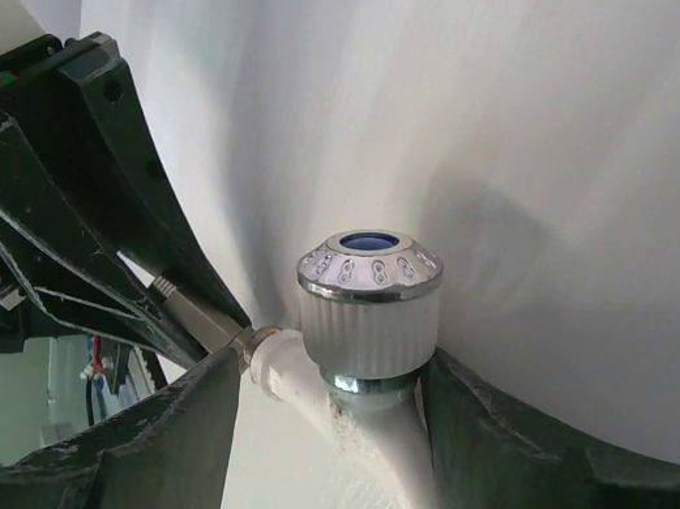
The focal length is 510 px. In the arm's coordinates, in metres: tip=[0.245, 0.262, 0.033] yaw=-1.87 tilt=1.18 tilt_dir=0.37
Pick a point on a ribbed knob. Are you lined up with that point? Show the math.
Ribbed knob: at (368, 281)
Spot straight below the gripper: (401, 348)
Offset right in the image ~ 0.032 m, after correcting for the viewing angle (in raw pixels, the point is left of the landing spot)
Offset up in the image ~ 0.024 m
Image right, in the arm's axes = (cos(yaw), sin(yaw)) = (cos(-1.87), sin(-1.87)) = (-0.295, -0.956)
Image up, in the arm's axes = (-sin(yaw), cos(yaw)) = (0.956, -0.295)
Move = offset right * image right + offset up * image up = 0.032 * (-0.295, -0.956) + 0.024 * (0.956, -0.295) = (0.014, -0.038) m
Goal = tip + move = (0.245, 0.262) + (0.014, -0.038) = (0.259, 0.224) m
Length of the move = sqrt(0.014**2 + (-0.038)**2) = 0.040 m
Lined up (within 0.02 m)? 0.040 >= 0.02, so no
